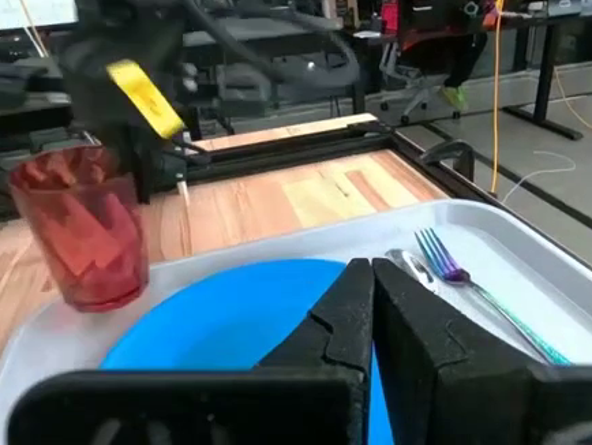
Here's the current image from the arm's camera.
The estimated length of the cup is 13.3 cm.
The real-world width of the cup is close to 7.5 cm.
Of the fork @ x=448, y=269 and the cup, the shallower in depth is the cup.
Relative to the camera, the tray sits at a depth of 34.4 cm.
